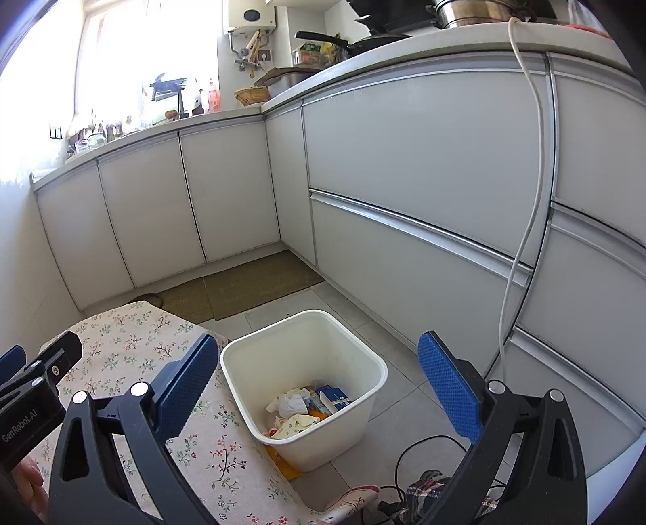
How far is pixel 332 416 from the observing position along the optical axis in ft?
0.935

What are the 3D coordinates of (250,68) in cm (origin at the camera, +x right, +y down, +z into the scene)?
(-45.8, -134.9, 124.0)

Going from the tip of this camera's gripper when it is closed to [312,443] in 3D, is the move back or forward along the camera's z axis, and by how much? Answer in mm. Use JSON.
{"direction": "forward", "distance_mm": 172}

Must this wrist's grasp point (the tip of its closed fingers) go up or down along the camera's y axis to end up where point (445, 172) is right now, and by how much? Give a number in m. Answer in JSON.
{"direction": "up", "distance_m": 0.203}

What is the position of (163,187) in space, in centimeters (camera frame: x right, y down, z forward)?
(-67.2, -34.5, 89.2)

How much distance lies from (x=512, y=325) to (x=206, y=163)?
1181 mm

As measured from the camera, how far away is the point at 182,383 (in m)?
0.073

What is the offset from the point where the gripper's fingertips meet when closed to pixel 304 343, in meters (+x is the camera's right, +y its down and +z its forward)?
(-0.030, 0.121, 0.372)

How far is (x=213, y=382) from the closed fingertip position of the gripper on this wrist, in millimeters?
315

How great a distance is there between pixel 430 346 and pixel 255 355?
41.9cm

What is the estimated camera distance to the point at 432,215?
1.423ft

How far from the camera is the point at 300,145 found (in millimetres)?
798

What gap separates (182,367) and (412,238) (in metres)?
0.501

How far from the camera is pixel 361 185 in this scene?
59.6 cm

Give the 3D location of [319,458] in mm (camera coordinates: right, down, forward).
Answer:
(3, 365, 373)

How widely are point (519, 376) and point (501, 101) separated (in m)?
0.468

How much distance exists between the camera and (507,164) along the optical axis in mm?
264

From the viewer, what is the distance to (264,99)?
3.225ft

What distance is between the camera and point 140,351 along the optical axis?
40.0cm

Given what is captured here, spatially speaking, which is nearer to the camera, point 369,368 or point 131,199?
point 369,368

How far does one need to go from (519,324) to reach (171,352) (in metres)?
0.635

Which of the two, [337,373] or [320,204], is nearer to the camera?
[337,373]

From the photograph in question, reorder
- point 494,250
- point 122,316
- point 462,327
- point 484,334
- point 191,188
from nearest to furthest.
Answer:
point 494,250
point 484,334
point 462,327
point 122,316
point 191,188

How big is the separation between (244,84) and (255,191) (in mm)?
897

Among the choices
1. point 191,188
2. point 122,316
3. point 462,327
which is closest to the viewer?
point 462,327

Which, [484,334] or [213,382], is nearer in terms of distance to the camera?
[213,382]

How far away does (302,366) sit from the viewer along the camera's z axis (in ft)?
1.737
